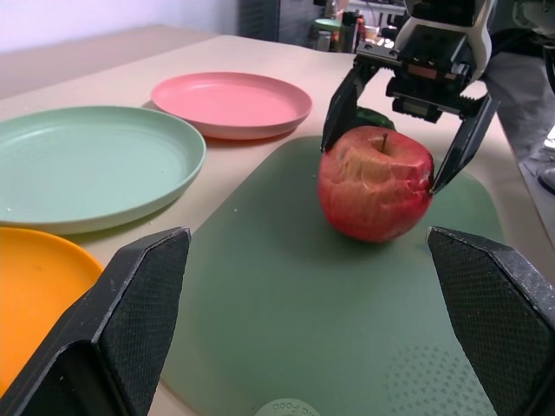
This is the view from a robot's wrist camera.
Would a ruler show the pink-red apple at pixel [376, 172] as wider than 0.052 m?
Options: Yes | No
Yes
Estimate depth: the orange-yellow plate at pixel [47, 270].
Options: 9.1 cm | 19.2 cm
19.2 cm
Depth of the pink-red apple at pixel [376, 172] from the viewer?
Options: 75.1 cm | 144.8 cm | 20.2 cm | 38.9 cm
20.2 cm
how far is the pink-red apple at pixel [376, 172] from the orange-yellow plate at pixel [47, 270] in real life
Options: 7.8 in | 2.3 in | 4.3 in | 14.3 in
7.8 in
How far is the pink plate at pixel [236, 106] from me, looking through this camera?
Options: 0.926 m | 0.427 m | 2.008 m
0.427 m
